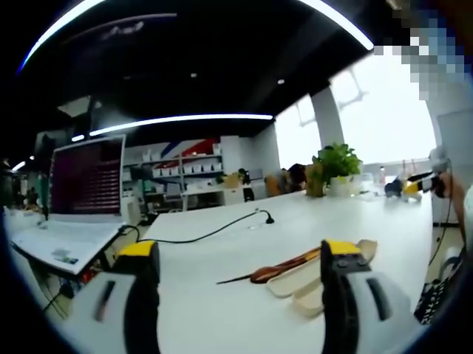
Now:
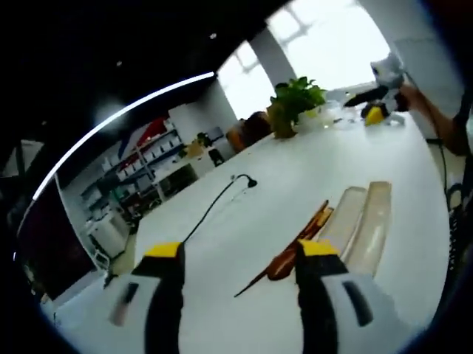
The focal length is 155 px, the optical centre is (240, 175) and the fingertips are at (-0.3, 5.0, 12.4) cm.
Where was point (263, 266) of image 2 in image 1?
[250, 272]
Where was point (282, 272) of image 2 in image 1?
[262, 279]
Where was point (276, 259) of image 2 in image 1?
[262, 269]
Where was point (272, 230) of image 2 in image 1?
[269, 253]
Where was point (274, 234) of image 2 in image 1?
[269, 256]
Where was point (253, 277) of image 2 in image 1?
[238, 276]
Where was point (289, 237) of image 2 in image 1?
[280, 260]
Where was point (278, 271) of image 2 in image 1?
[259, 278]
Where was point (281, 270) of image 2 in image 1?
[262, 278]
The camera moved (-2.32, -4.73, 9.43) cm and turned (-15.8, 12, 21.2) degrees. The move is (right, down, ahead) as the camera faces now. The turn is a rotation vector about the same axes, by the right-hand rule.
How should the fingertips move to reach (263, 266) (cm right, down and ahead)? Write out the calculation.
Same point in image 1: (250, 272)
Lens distortion: large, but it mostly cancels out here
Without the rotation = (250, 272) rotated by (15.8, -12, -21.2) degrees = (242, 217)
Shift in y = 217 - 266 = -49 px
Pixels from centre = 217 - 175 = 42 px
Depth = (focal length × move down - pixels from centre × move ahead) / shift = (155 × (-4.73) - 42 × 9.43) / (-49) = (-733.15 - 396.06) / (-49) = -1129.21 / (-49) = 23.0 cm
Right of the camera ≈ 3.9 cm
Down from the camera ≈ 15.5 cm
Offset = (right, down, depth) - fingertips = (3.9, 15.5, 23.0) - (-0.3, 5.0, 12.4) = (4.2, 10.5, 10.6) cm
Between the fingers? no
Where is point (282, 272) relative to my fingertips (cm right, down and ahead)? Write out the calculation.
Same point in image 1: (262, 279)
Lens distortion: large, but it mostly cancels out here
Without the rotation = (262, 279) rotated by (15.8, -12, -21.2) degrees = (253, 218)
Shift in y = 218 - 272 = -54 px
Pixels from centre = 218 - 175 = 43 px
Depth = (focal length × move down - pixels from centre × move ahead) / shift = (155 × (-4.73) - 43 × 9.43) / (-54) = (-733.15 - 405.49) / (-54) = -1138.64 / (-54) = 21.1 cm
Right of the camera ≈ 6.9 cm
Down from the camera ≈ 15.9 cm
Offset = (right, down, depth) - fingertips = (6.9, 15.9, 21.1) - (-0.3, 5.0, 12.4) = (7.2, 10.9, 8.7) cm
Between the fingers? no
